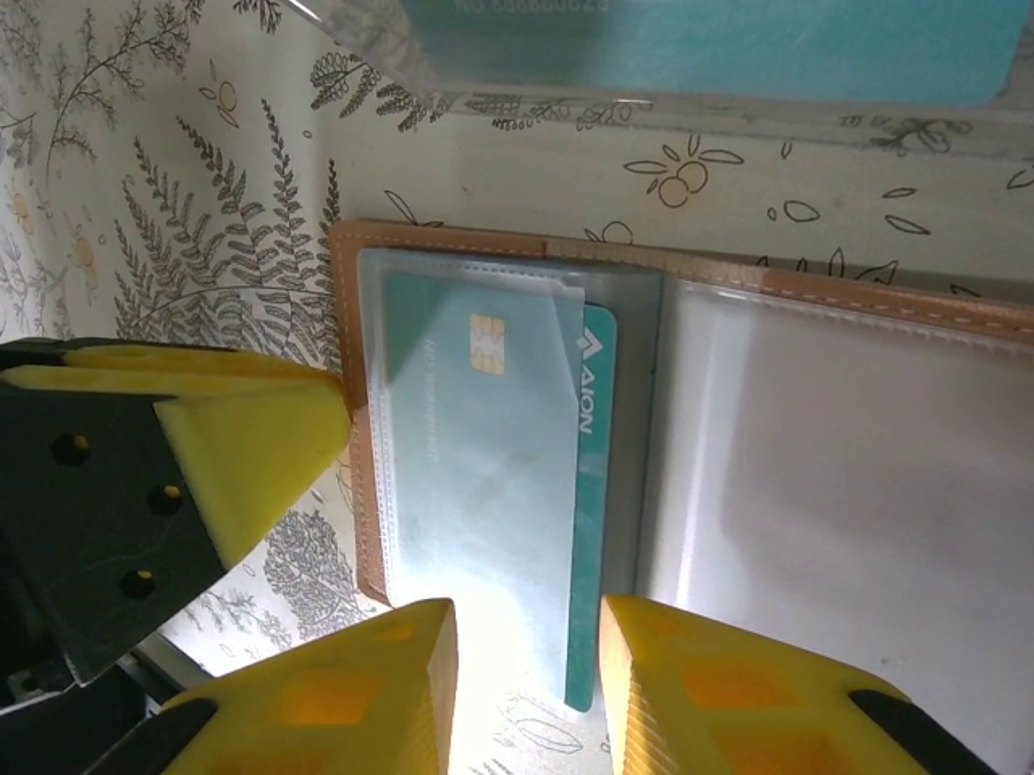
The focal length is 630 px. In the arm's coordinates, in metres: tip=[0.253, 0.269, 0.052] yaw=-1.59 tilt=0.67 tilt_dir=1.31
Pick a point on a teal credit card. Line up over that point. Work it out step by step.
Teal credit card: at (598, 343)
Where the gripper would land: (621, 545)
Error right in the picture ≈ -0.004 m
Error up in the picture ≈ 0.038 m
Picture right, in the arm's axes = (cos(yaw), sin(yaw)) = (cos(-1.59), sin(-1.59)) = (-0.019, -1.000)
Picture up, in the arm's axes = (-sin(yaw), cos(yaw)) = (1.000, -0.019)
Move = error right × picture right + error up × picture up = -0.004 × (-0.019, -1.000) + 0.038 × (1.000, -0.019) = (0.038, 0.003) m
Goal = tip + move = (0.253, 0.269) + (0.038, 0.003) = (0.291, 0.272) m
Length of the move = √(0.038² + 0.003²) = 0.038 m
Lined up before the move (within 0.02 m)? 0.038 ≥ 0.02, so no
